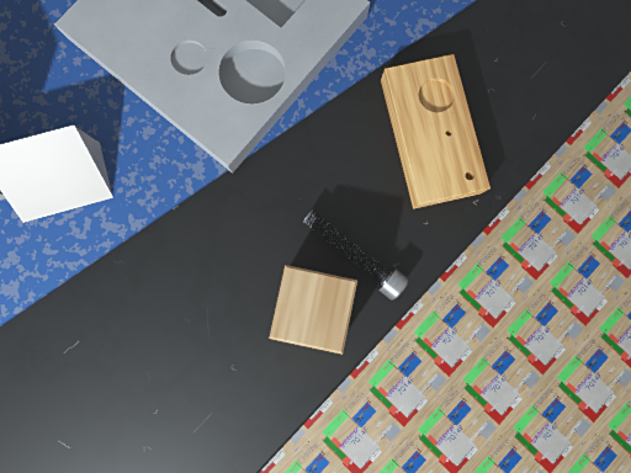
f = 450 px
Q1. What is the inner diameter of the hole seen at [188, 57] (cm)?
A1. approx. 2.5 centimeters

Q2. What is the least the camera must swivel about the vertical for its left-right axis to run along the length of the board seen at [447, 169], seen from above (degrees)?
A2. approx. 77 deg

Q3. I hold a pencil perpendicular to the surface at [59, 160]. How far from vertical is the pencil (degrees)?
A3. approx. 41 deg

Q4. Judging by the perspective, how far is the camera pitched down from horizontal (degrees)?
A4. approx. 84 deg

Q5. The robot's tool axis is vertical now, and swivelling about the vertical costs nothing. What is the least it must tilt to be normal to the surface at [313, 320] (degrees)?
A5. approx. 0 deg

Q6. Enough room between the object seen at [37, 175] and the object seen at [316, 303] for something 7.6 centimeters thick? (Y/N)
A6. Y

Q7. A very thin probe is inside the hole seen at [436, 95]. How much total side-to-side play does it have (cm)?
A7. approx. 2.5 centimeters

